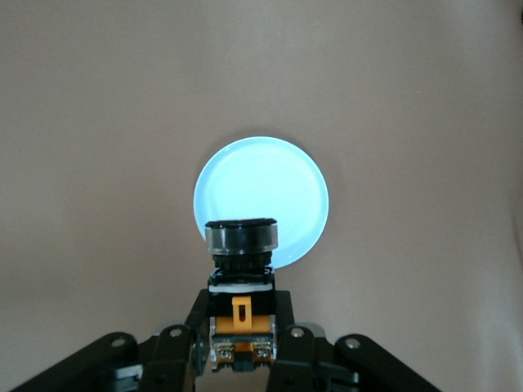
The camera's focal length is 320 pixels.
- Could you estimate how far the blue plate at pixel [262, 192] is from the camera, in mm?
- 449 millimeters
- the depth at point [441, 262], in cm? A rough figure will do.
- 46 centimeters
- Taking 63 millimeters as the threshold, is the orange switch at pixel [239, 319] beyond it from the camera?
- Yes
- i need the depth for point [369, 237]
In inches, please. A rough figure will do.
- 18 inches
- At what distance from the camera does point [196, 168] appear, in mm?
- 450 millimeters
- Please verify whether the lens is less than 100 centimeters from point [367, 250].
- Yes
